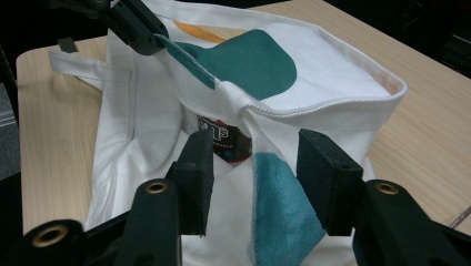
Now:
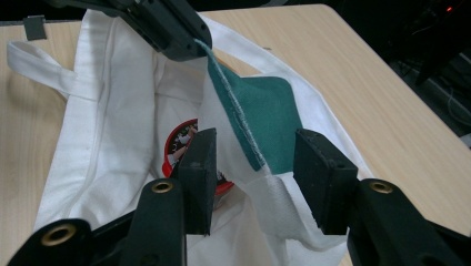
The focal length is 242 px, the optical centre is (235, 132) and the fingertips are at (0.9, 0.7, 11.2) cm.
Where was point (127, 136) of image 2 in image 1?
[157, 106]
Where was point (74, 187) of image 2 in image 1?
[119, 145]
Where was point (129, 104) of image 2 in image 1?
[154, 81]
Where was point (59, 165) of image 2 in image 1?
[103, 131]
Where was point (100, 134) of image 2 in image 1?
[134, 106]
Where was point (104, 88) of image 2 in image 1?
[132, 72]
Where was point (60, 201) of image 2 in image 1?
[109, 156]
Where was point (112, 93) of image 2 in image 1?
[139, 75]
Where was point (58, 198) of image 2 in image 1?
[107, 155]
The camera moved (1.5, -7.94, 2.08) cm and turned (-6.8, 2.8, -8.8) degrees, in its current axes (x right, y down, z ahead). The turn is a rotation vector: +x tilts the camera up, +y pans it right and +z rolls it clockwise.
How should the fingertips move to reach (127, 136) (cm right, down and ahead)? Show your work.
Match in image 1: (157, 106)
Lens distortion: small
With the camera's turn undone = (157, 106) rotated by (6.8, -2.8, 8.8) degrees = (149, 63)
Shift in y = 63 - 136 = -73 px
Pixels from centre = 63 - 132 = -69 px
Depth = (focal length × move down - pixels from centre × move ahead) / shift = (242 × (-7.94) - (-69) × 2.08) / (-73) = (-1921.48 - (-143.52)) / (-73) = -1777.96 / (-73) = 24.4 cm
Right of the camera = (x - centre x) × depth / focal length = (127 - 235) × 24.4 / 242 = -10.9 cm
Down from the camera = (y - centre y) × depth / focal length = (136 - 132) × 24.4 / 242 = 0.4 cm
Offset = (right, down, depth) - fingertips = (-10.9, 0.4, 24.4) - (0.9, 0.7, 11.2) = (-11.8, -0.3, 13.2) cm
Between the fingers? no
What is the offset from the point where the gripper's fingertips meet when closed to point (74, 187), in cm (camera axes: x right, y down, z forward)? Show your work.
Match in image 1: (119, 145)
Lens distortion: small
With the camera's turn undone = (119, 145) rotated by (6.8, -2.8, 8.8) degrees = (105, 97)
Shift in y = 97 - 187 = -90 px
Pixels from centre = 97 - 132 = -35 px
Depth = (focal length × move down - pixels from centre × move ahead) / shift = (242 × (-7.94) - (-35) × 2.08) / (-90) = (-1921.48 - (-72.8)) / (-90) = -1848.68 / (-90) = 20.5 cm
Right of the camera = (x - centre x) × depth / focal length = (74 - 235) × 20.5 / 242 = -13.6 cm
Down from the camera = (y - centre y) × depth / focal length = (187 - 132) × 20.5 / 242 = 4.7 cm
Offset = (right, down, depth) - fingertips = (-13.6, 4.7, 20.5) - (0.9, 0.7, 11.2) = (-14.5, 4.0, 9.3) cm
Between the fingers? no
